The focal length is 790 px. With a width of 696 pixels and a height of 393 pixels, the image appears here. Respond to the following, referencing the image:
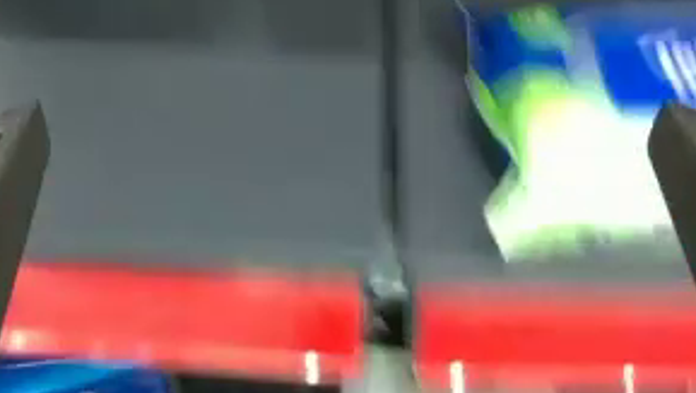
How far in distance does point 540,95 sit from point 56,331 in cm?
21.0

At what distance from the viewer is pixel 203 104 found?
1.209 feet

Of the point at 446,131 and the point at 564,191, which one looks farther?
the point at 446,131

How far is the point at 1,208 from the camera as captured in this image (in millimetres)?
104

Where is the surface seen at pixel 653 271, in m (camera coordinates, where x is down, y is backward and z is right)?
(0.027, -0.306, 0.113)

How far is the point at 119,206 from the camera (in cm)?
32.7

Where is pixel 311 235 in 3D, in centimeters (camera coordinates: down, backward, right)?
(1.5, -31.8, -1.4)

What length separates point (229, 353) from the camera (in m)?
0.31

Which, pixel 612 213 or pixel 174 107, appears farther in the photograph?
pixel 174 107

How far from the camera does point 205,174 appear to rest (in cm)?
34.0

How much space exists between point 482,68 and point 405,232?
0.08m

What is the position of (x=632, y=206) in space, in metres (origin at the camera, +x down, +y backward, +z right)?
(0.003, -0.291, 0.101)

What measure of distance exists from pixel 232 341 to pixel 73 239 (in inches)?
3.04

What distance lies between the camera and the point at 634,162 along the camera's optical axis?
0.29 metres

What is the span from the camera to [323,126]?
0.36 m

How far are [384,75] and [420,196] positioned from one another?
7.8cm

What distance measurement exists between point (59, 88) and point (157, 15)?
2.71 inches

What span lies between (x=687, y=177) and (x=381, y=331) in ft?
0.67

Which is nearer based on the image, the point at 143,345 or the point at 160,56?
the point at 143,345

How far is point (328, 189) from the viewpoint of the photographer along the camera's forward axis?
0.33 metres

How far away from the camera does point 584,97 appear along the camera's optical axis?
0.31 metres
